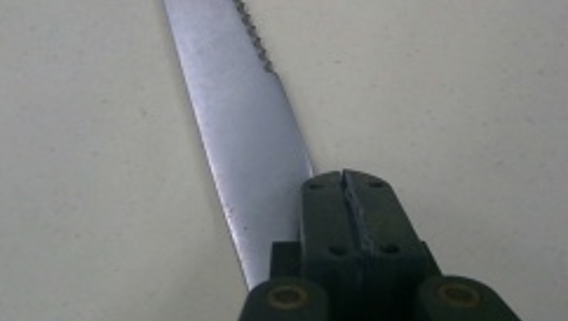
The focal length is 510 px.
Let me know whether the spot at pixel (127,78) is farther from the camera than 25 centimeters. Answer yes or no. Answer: no
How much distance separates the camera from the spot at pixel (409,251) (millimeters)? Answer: 75
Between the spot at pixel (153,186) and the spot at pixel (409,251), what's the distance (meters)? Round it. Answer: 0.06
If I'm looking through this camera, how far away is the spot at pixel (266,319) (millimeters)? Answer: 62
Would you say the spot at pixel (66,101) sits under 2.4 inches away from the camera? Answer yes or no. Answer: no
